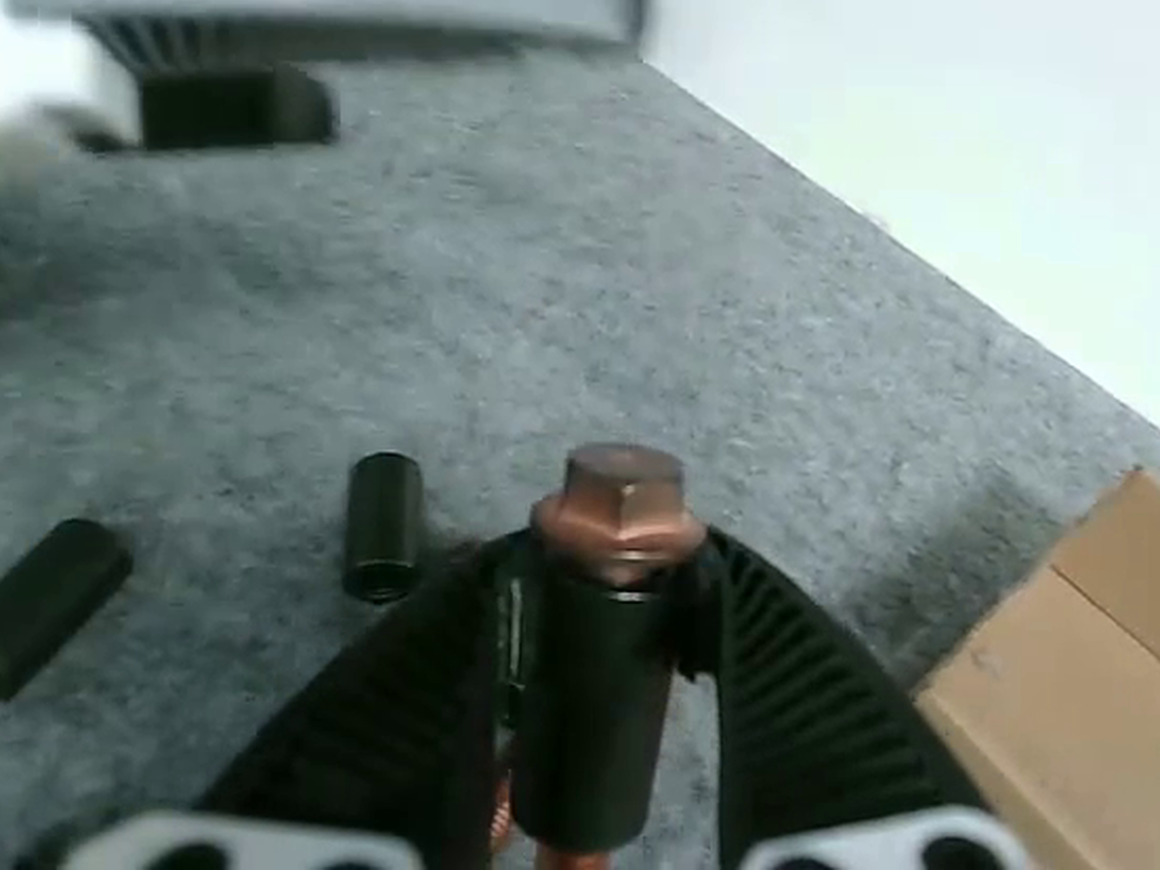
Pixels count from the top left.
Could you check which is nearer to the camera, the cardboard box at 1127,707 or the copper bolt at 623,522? The copper bolt.
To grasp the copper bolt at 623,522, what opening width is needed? 0.7 in.
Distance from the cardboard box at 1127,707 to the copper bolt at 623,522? 9.7 in.
